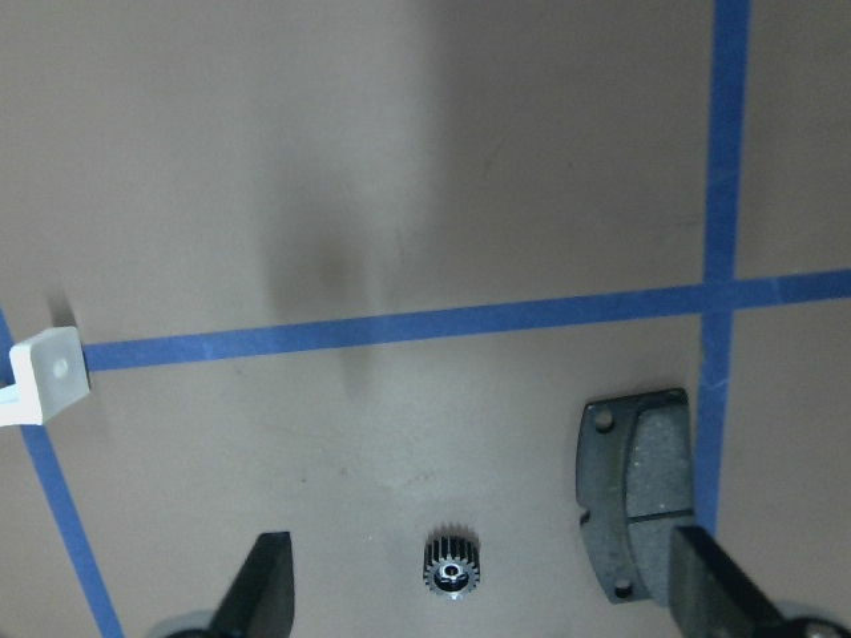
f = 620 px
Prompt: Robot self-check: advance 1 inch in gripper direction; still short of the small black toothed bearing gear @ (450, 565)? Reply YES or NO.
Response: YES

